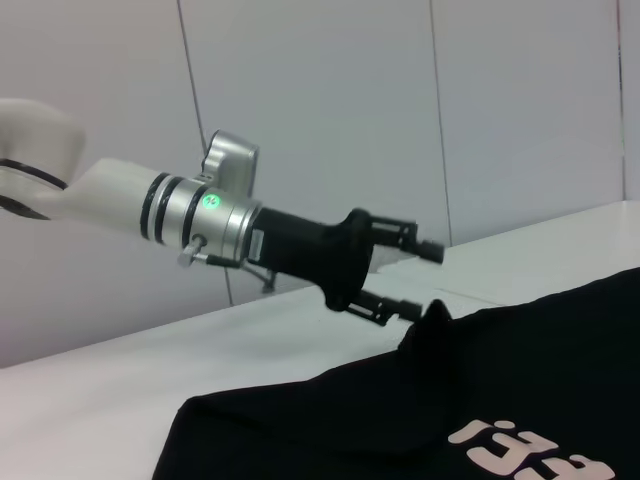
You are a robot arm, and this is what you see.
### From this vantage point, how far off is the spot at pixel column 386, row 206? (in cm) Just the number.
98.9

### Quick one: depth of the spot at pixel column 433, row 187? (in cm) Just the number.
101.9

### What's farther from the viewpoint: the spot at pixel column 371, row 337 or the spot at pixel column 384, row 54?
spot at pixel column 384, row 54

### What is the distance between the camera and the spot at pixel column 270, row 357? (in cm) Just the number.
61.8

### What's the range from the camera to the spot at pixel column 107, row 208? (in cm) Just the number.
53.1

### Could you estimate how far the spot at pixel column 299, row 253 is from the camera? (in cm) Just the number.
52.5

